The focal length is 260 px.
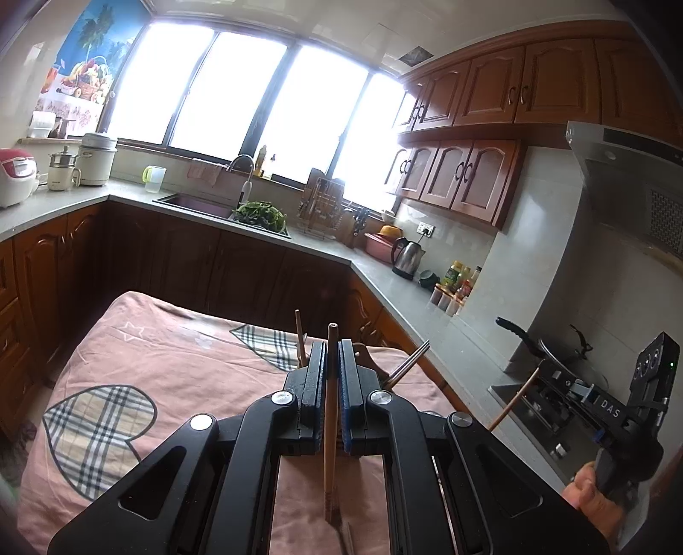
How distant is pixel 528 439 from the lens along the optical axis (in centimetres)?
41.1

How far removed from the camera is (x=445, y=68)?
1.13m

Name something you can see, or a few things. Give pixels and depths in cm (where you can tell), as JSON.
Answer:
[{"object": "pink cloth", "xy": [171, 354], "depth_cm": 41.0}, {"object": "wooden chopstick", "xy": [330, 410]}]

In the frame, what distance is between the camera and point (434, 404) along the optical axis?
0.55 meters

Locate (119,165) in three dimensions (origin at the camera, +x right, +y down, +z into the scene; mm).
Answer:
(-1527, -838, 1334)

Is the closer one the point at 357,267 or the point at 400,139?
the point at 357,267

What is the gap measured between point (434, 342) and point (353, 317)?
1.694ft

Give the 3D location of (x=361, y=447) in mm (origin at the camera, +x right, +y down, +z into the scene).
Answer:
(9, 48, 64)

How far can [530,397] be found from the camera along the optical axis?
0.56 meters

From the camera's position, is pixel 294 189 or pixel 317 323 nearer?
pixel 317 323

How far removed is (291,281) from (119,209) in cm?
104.4

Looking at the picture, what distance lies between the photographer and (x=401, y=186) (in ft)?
5.35

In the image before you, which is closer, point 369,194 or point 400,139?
point 400,139

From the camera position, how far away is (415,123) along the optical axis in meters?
1.40

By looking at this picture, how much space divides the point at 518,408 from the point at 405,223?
1696 mm

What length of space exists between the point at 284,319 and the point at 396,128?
1.51 m

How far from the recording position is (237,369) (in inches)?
18.00

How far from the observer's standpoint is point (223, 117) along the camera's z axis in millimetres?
1596
